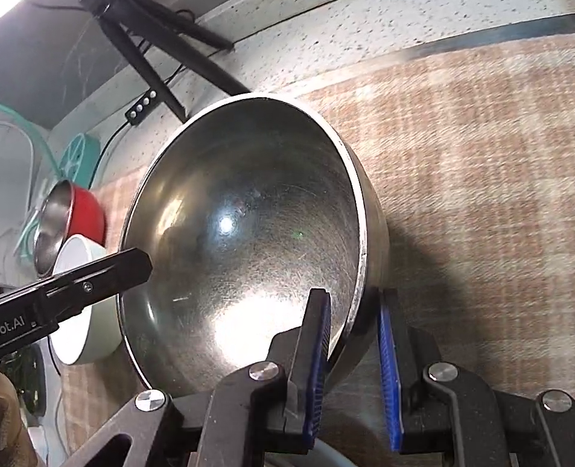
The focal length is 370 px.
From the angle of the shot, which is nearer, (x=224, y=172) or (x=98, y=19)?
(x=224, y=172)

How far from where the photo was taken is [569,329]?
131 millimetres

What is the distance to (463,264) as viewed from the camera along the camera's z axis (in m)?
0.168

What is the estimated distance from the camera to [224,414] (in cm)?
6.9

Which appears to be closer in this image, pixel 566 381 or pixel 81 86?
pixel 566 381

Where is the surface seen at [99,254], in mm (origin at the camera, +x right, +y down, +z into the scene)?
(-153, 20, 276)

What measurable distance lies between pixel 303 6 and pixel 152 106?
0.749ft

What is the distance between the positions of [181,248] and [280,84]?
0.190 metres

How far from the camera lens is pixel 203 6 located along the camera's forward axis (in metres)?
0.338

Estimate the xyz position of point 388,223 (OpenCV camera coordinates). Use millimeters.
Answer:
(54, -5, 194)

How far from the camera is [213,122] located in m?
0.178

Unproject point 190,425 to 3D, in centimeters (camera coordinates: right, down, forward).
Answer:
(-2.3, 4.2, 7.3)

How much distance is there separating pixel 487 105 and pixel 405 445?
184 mm

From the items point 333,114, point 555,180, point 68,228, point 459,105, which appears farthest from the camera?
point 68,228

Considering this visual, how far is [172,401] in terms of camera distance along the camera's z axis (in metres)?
0.080

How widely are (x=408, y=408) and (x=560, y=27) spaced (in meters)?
0.269

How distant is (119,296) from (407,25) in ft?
0.933

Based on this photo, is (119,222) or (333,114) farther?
(119,222)

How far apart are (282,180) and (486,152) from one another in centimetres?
10.8

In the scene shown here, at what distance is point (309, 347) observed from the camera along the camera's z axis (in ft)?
0.301

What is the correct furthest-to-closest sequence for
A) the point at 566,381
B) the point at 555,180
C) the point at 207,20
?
1. the point at 207,20
2. the point at 555,180
3. the point at 566,381

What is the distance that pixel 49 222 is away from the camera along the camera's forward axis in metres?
0.382

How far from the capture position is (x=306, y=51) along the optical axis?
0.313 m
